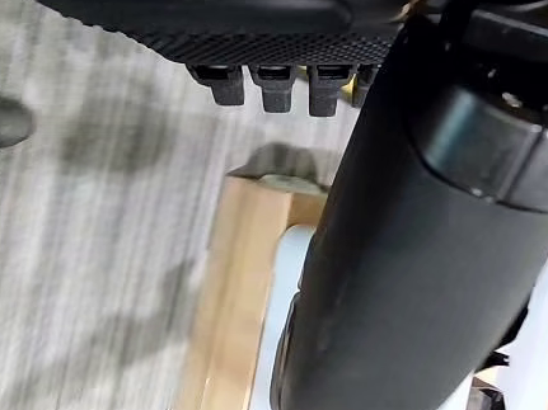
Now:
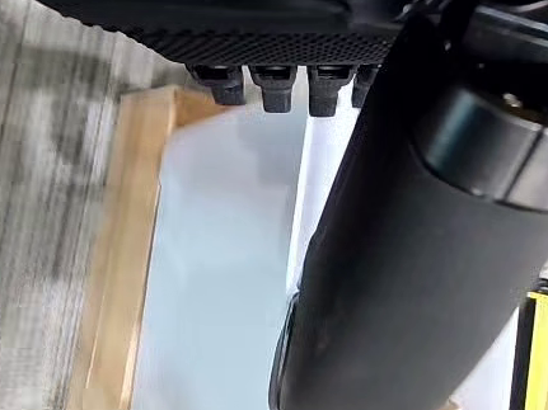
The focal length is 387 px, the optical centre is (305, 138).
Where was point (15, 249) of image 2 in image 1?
[146, 307]
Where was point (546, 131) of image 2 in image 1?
on the gripper
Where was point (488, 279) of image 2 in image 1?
on the gripper
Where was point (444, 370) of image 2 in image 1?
on the gripper
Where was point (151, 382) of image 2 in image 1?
out of view
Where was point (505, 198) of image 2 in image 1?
on the gripper
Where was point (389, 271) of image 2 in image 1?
on the gripper
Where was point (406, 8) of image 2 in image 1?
on the gripper
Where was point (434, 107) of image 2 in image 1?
on the gripper
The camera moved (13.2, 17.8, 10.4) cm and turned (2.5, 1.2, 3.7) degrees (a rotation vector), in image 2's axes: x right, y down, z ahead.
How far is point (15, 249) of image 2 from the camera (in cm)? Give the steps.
Match in image 1: (146, 307)
Lens distortion: small
Without the rotation = (146, 307) rotated by (-2.5, -1.2, -3.7) degrees = (145, 340)
Parallax in x = 145 − 15 = 130 px
Pixels from centre = 145 − 305 = -160 px
Depth = (focal length × move right − pixels from centre × move ahead) / parallax = (387 × 13.2 − (-160) × 10.4) / 130 = (5108.4 − (-1664)) / 130 = 6772.4 / 130 = 52.1 cm
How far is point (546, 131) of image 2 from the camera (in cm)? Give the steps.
Match in image 1: it moves with the camera, so can't triangulate
Depth ≈ 5.5 cm
